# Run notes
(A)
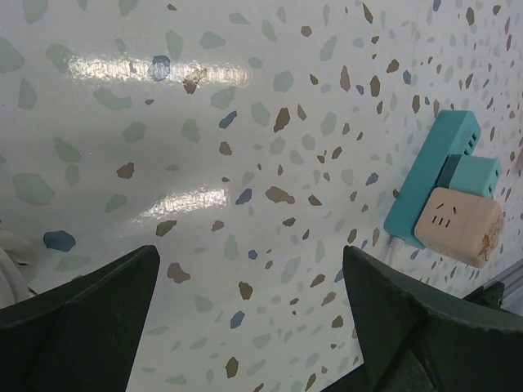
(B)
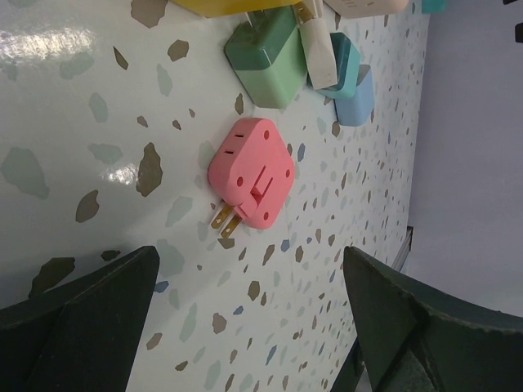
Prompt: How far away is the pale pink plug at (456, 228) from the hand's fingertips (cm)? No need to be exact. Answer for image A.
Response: 23 centimetres

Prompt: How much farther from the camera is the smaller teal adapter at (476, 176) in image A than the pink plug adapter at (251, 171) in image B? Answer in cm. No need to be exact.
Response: 11 centimetres

